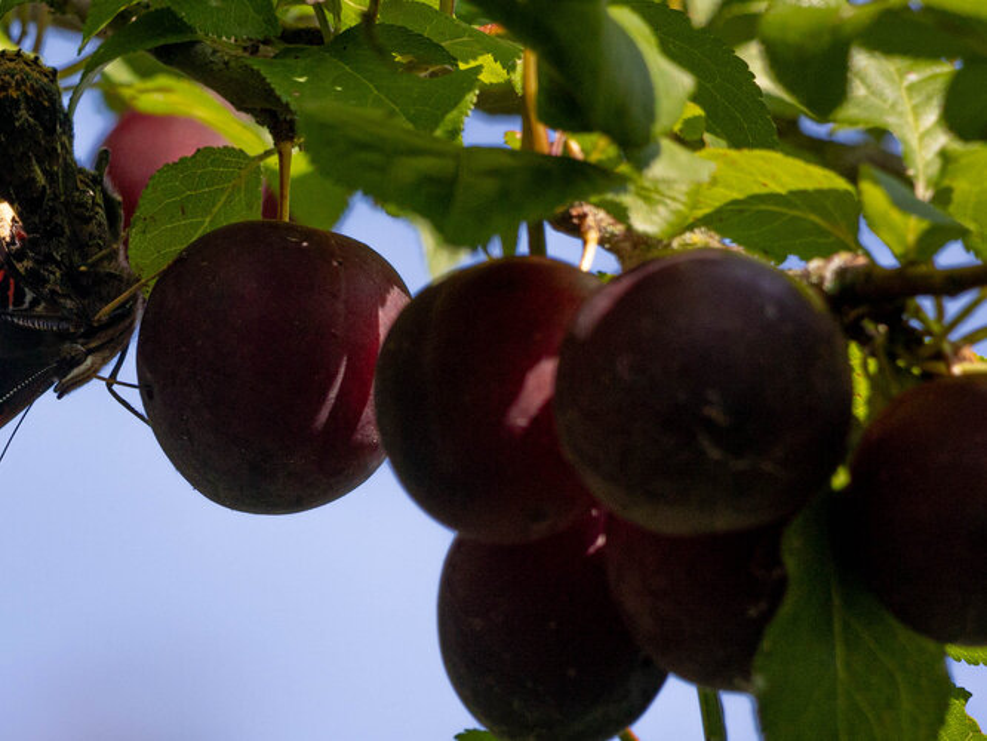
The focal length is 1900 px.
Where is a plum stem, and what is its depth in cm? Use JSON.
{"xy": [534, 141], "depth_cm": 15.3}
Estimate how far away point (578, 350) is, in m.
0.140
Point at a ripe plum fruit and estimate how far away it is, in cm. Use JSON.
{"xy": [267, 363], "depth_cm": 17.7}
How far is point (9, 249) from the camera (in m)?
0.227
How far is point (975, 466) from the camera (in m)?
0.139
